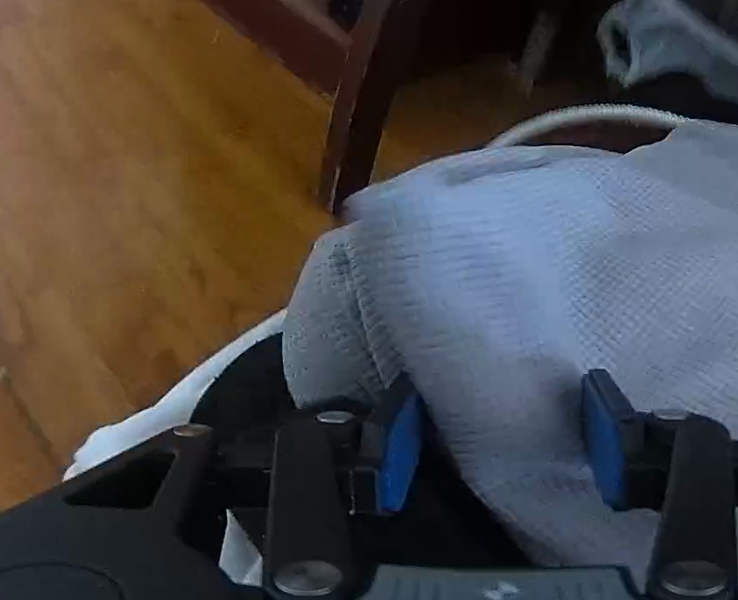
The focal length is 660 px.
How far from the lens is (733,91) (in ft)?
1.707

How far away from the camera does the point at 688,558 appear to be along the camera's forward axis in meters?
0.065

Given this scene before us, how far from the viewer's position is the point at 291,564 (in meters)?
0.071

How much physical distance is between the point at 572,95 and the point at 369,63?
45.6 cm

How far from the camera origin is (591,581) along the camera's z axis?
0.065 m

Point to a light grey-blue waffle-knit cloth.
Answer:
(604, 264)

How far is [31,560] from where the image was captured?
70 millimetres

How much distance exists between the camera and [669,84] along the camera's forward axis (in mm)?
570

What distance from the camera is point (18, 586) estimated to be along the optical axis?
0.065 meters

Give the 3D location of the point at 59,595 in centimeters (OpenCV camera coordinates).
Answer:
(-3.7, 3.3, 6.4)

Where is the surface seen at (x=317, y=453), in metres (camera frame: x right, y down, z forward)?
(-0.008, 0.023, 0.096)

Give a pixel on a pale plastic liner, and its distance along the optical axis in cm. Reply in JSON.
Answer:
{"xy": [710, 44], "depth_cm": 51.3}

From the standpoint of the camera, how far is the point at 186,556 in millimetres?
72
